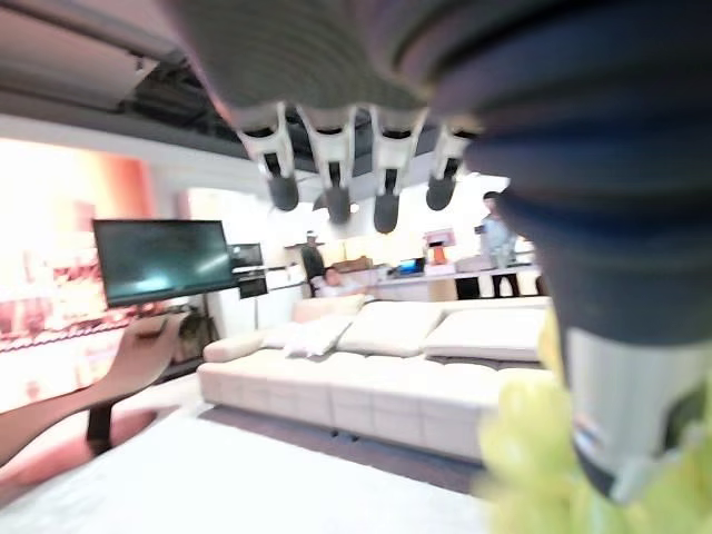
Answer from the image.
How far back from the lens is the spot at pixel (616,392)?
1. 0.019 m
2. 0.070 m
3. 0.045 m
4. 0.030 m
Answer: 2
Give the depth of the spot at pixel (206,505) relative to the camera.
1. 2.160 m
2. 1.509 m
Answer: 2
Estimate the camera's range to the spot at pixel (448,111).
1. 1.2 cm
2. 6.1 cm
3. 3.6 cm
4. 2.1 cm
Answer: 2
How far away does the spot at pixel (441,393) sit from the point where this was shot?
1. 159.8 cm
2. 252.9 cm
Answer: 1
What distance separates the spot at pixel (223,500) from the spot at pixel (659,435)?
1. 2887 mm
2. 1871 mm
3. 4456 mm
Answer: 2
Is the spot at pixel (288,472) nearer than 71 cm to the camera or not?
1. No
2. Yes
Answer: 1
